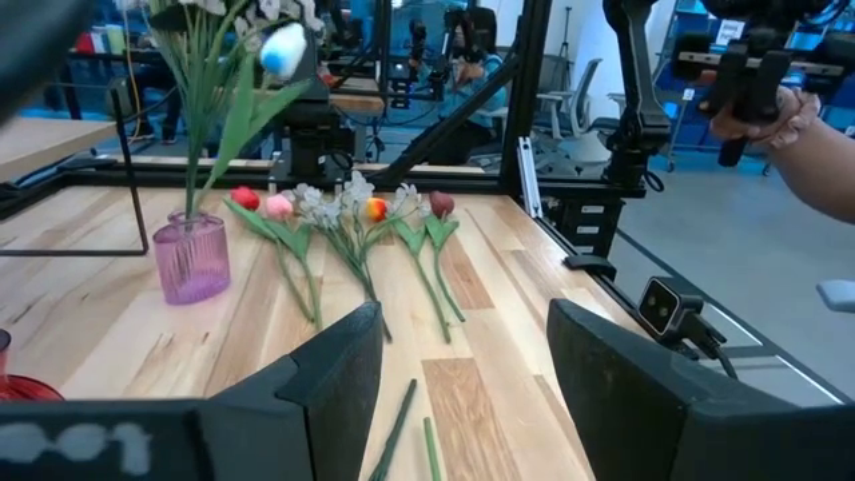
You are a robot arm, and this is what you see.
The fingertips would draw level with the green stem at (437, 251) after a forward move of 0.421 m.
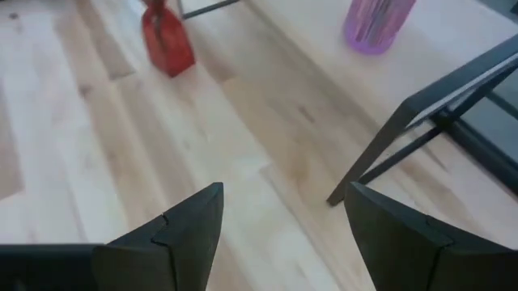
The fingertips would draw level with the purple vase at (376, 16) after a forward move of 0.120 m.
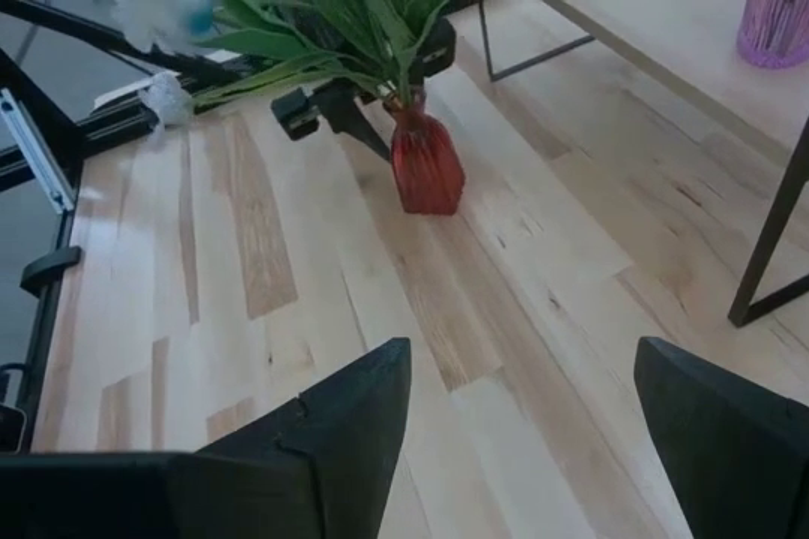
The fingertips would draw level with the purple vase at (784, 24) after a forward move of 0.195 m.
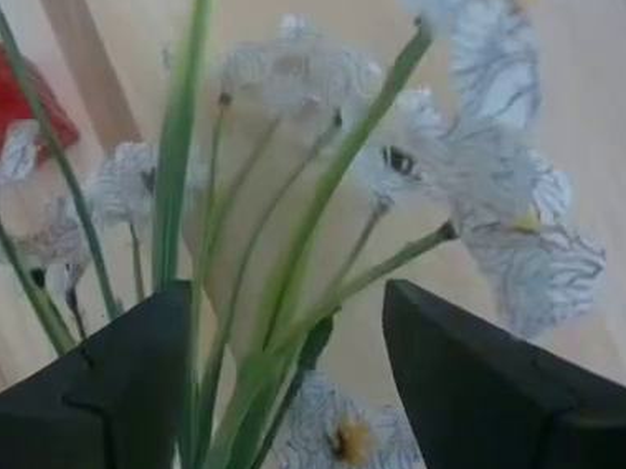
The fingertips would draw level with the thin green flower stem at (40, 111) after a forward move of 0.161 m.
